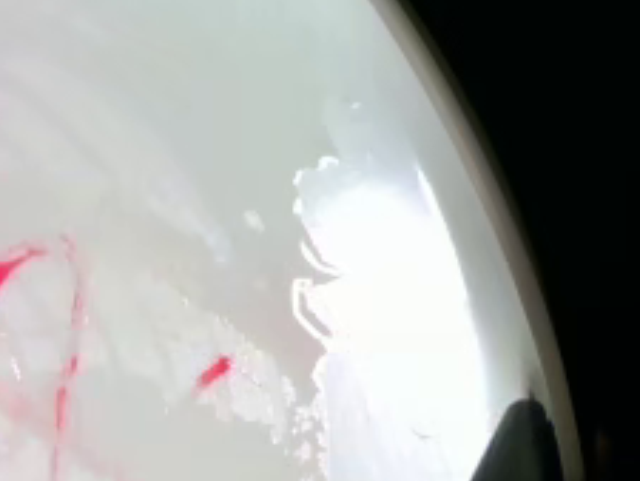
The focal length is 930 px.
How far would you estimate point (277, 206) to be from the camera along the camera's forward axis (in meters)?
0.104

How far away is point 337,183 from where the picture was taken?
100mm

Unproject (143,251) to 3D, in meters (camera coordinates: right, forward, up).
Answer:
(-0.019, 0.116, -0.001)

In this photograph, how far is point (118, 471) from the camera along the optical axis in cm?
13.2

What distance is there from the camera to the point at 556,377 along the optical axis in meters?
0.093

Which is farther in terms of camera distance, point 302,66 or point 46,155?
point 46,155

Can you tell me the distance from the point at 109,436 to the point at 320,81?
2.30 inches

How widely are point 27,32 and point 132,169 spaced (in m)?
0.019

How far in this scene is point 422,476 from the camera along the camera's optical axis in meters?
0.111

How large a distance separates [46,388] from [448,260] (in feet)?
0.196

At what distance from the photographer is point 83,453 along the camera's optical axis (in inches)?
5.23

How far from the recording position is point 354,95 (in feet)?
0.312

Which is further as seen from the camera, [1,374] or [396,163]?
[1,374]

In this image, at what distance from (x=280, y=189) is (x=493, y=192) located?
24mm

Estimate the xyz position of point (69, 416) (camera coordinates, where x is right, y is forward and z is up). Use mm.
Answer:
(-30, 131, -22)

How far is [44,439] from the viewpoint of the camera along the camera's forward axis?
0.135 metres

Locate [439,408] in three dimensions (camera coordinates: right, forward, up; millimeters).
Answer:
(14, 106, -19)

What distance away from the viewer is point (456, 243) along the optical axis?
0.316ft

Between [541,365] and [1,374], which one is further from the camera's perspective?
[1,374]

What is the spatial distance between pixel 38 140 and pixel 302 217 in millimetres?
34
